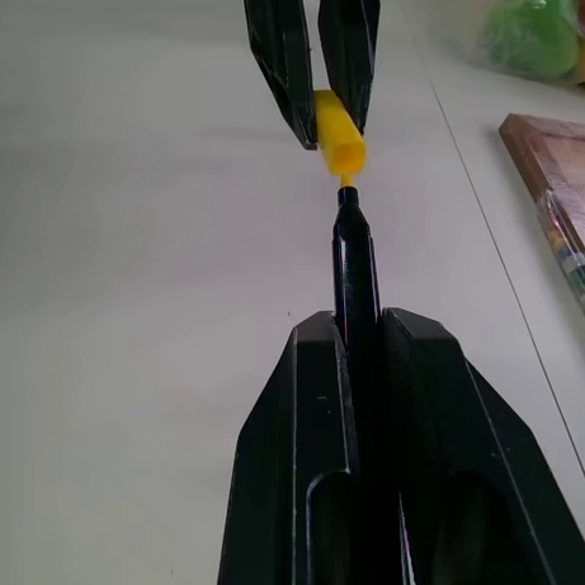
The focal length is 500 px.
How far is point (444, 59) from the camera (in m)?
0.458
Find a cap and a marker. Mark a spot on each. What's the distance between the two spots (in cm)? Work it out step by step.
Cap: at (340, 135), depth ≈ 13.5 cm
Marker: at (353, 260), depth ≈ 10.1 cm
Offset across the image ≈ 3.7 cm
Depth offset = 13.5 − 10.1 = 3.4 cm
Straight-line distance = √(offset across the image² + depth offset²) = √(3.7² + 3.4²) = 5.0 cm
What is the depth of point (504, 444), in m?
0.062
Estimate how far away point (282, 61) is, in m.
0.142
